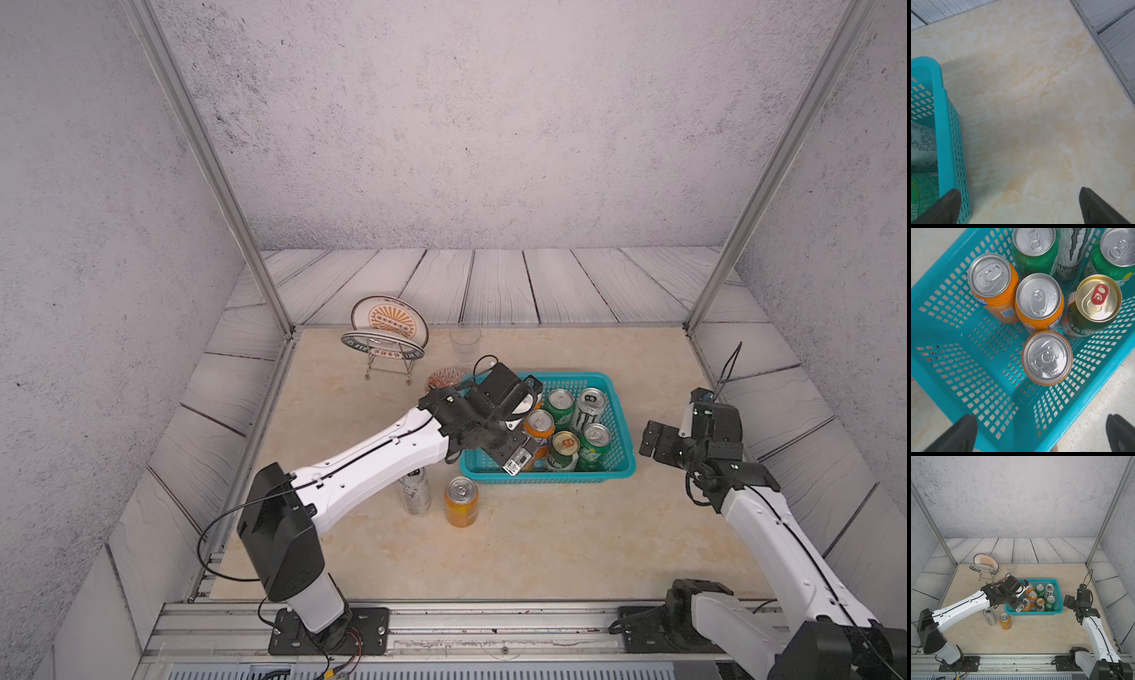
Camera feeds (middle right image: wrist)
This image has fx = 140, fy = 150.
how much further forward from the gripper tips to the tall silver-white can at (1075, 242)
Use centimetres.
Roughly 15.6 cm.
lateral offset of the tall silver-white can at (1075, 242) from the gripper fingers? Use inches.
Right: 2.0 in.
